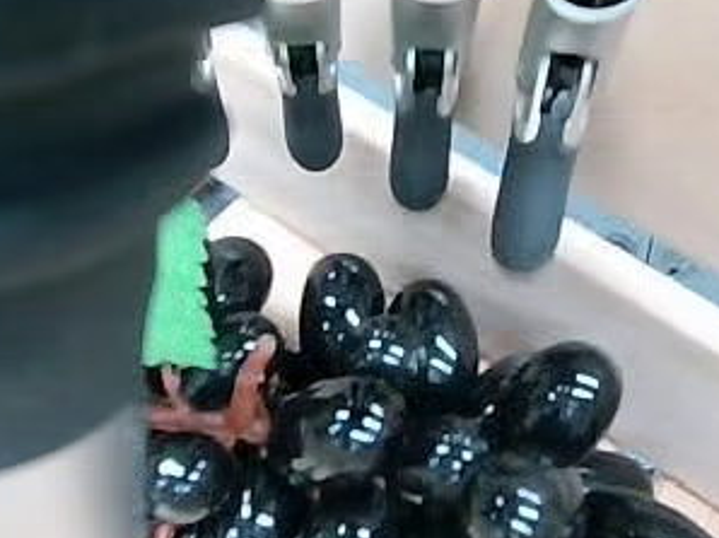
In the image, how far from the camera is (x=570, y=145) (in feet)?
0.468

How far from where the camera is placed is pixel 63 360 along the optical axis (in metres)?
0.058

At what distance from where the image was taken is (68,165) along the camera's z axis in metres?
0.051

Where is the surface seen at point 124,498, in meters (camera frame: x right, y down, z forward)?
(-0.023, 0.022, 0.072)

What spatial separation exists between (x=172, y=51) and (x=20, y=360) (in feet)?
0.083

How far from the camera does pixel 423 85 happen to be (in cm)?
15.6

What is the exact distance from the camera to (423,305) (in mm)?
177

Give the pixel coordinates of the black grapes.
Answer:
(435, 512)

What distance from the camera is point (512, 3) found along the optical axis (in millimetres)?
160

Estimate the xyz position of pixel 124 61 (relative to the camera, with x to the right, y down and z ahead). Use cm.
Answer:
(-1.5, -1.3, 5.0)

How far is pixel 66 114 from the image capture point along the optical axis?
49 mm

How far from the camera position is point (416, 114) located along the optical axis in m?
0.162
